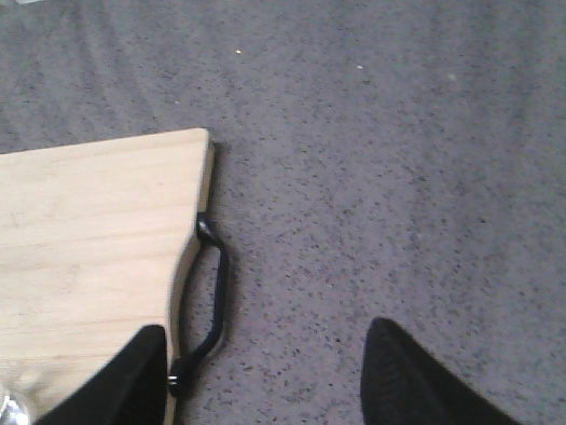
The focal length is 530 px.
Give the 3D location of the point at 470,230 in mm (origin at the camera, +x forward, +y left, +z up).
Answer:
(298, -104, -10)

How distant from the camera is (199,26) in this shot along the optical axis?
0.536 metres

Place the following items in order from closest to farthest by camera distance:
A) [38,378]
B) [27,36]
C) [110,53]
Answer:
[38,378]
[110,53]
[27,36]

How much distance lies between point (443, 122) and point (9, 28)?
0.521 metres

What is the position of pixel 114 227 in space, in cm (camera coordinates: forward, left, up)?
(32.4, 10.4, -0.9)

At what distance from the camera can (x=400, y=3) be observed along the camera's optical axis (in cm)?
49.1

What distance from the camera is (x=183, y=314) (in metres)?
0.292

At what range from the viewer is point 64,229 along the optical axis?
1.087 ft

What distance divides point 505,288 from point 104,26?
49.5 cm

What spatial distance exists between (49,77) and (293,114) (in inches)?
10.60

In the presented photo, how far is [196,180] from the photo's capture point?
1.115 feet

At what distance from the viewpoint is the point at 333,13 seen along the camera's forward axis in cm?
50.2

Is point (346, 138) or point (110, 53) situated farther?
point (110, 53)

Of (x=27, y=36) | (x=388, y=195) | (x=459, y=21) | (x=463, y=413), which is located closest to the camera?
(x=463, y=413)

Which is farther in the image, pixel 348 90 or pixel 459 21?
pixel 459 21

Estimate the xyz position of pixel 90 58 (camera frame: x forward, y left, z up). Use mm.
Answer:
(528, 193, 154)

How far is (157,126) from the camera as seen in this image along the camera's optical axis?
0.424 meters

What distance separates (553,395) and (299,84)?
289 millimetres

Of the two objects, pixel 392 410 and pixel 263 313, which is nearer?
pixel 392 410

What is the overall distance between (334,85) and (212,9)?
0.693 feet

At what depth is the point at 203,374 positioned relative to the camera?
265 mm

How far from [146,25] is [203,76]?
14.0 centimetres

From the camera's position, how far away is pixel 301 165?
1.185ft
